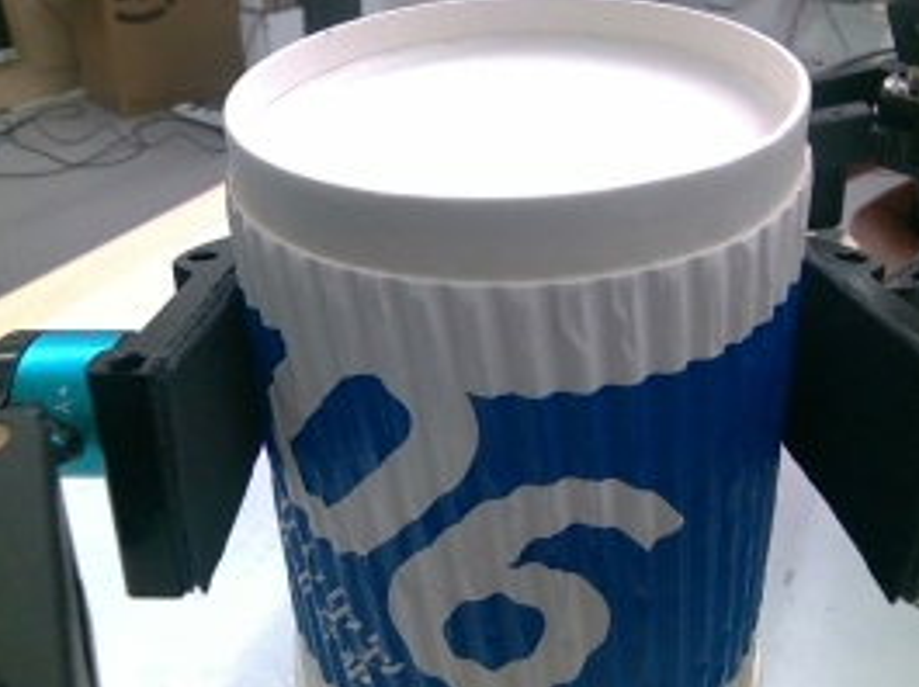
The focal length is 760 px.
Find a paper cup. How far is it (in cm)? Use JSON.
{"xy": [514, 362], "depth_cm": 6.9}
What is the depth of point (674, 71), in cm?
9.2
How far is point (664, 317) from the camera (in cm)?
6.8
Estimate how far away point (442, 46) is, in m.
0.111
